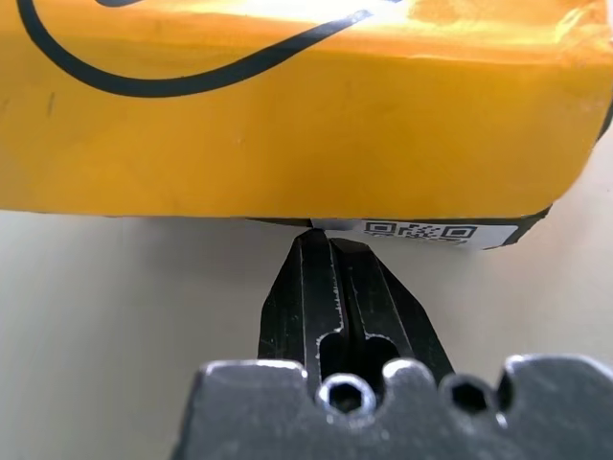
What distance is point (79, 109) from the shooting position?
64 mm

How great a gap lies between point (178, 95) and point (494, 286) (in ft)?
0.30

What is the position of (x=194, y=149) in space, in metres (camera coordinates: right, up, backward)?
(-0.019, 0.014, -0.067)

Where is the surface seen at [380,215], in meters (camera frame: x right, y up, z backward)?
(0.015, 0.003, -0.072)

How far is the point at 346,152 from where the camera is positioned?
0.07 m

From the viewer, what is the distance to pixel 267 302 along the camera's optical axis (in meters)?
0.07

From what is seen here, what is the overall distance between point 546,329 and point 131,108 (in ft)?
0.36

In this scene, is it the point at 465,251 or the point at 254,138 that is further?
the point at 465,251

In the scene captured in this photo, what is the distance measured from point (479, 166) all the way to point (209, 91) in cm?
4.8

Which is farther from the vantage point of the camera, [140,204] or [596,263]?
[596,263]

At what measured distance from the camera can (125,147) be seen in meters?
0.07

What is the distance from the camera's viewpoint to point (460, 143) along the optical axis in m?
0.07

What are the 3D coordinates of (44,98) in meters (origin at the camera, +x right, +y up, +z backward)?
(-0.044, 0.022, -0.063)

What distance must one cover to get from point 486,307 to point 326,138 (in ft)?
0.22

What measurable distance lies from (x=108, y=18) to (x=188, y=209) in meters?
0.03

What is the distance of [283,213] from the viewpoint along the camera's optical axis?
0.07 metres

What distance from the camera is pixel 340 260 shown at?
0.264 ft

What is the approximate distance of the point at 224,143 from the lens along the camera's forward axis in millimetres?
66

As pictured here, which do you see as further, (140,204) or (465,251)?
(465,251)

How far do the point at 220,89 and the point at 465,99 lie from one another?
0.129 ft

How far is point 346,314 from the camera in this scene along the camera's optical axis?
2.56 inches
